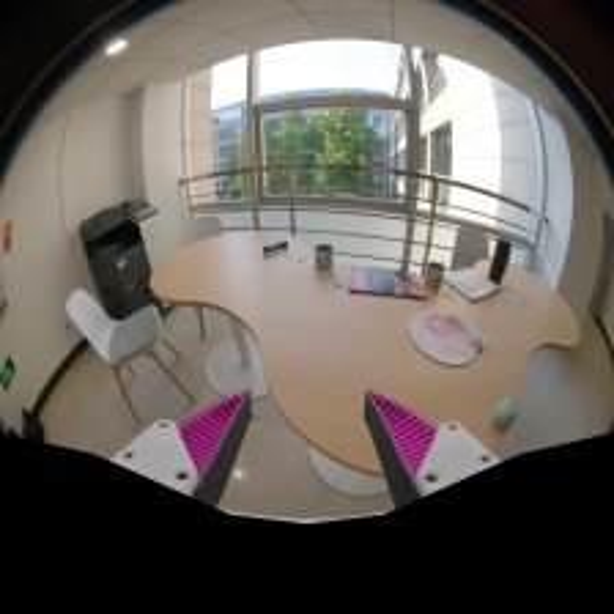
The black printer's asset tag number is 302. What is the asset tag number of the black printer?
The black printer's asset tag number is 302.
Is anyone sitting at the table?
No, nobody is.
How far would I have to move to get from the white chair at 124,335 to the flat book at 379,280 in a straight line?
Roughly 1353 mm.
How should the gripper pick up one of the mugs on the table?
Grip it gently and keep it upright.
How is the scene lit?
Bright daylight comes through the large window, and a ceiling light is also on.
